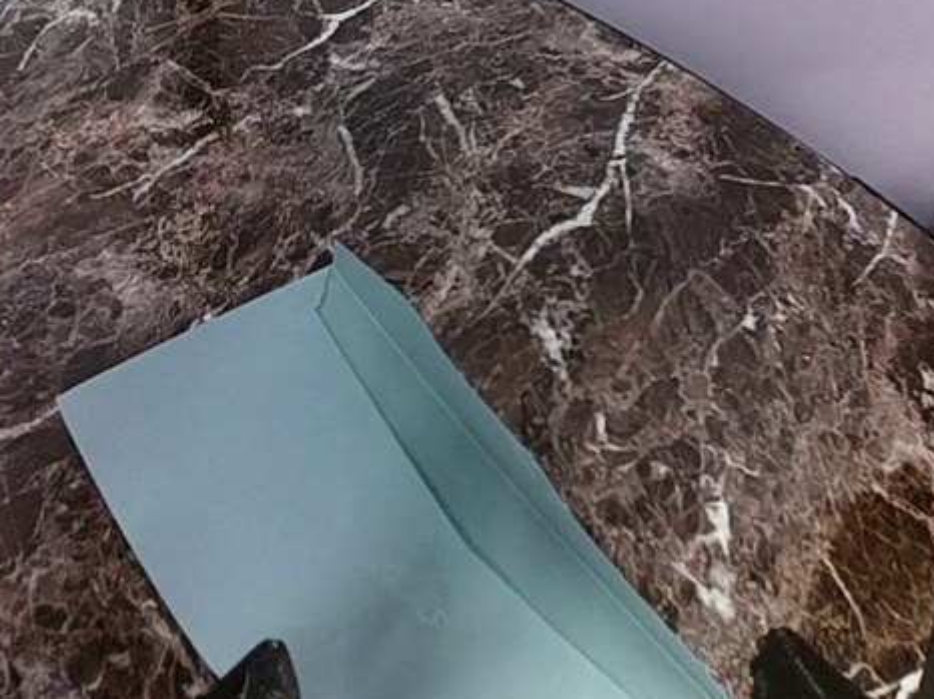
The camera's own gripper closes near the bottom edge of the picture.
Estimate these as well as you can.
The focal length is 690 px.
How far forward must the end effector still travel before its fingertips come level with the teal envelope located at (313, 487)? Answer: Around 9.5 cm forward.
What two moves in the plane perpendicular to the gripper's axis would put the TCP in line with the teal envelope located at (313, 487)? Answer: Aligning the claw with the teal envelope located at (313, 487) in the gripper frame takes 6.2 cm to the left and 4.1 cm down.
